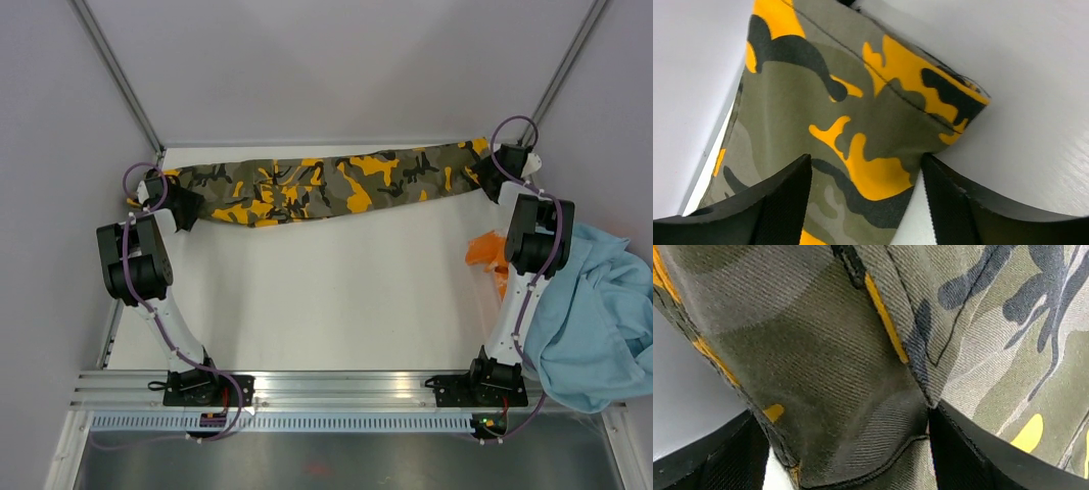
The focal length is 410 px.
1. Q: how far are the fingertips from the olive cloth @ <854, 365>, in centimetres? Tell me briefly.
About 5.6cm straight-line.
